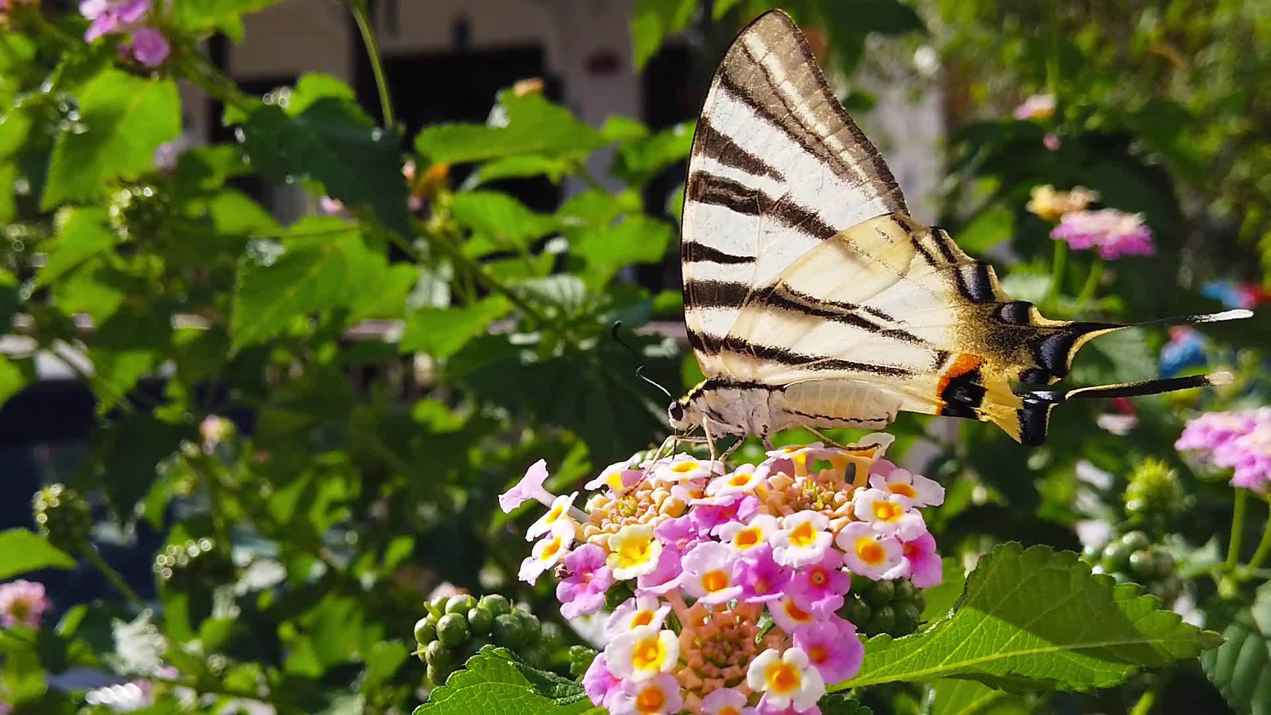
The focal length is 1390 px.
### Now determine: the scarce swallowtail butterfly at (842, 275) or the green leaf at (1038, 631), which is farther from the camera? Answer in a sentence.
It's the scarce swallowtail butterfly.

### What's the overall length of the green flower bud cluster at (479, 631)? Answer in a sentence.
I'd say 1.7cm.

